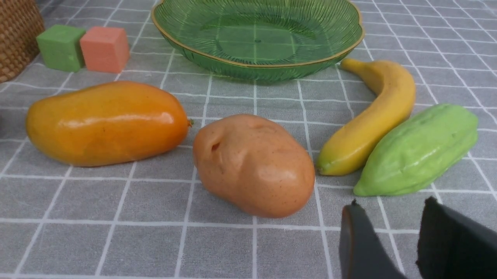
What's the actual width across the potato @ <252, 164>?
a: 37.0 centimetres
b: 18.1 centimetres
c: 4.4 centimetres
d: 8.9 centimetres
d
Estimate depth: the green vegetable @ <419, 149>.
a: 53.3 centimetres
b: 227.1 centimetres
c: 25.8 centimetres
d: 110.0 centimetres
c
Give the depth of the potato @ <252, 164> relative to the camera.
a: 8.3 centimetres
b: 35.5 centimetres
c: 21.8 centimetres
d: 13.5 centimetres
c
